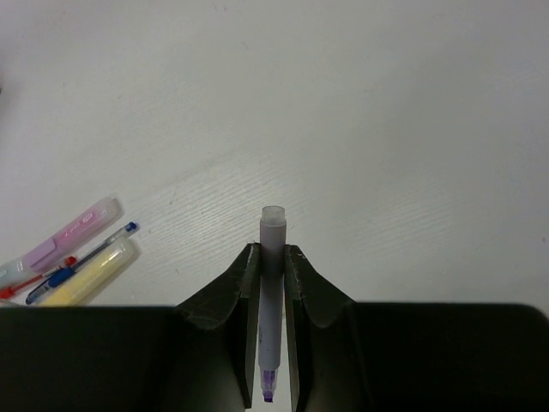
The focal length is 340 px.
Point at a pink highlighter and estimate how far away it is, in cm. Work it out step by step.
Position in the image: (43, 257)
Opposite edges: (53, 236), (66, 255)
Size in pixels = √((66 − 53)² + (255 − 236)²) = 23 px
Actual size ≈ 2.4 cm
Depth = focal length × actual size ÷ size in pixels = 340 × 2.4 ÷ 23 = 35.5 cm
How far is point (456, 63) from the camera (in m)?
0.285
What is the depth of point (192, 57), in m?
0.355
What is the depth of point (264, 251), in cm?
14.2
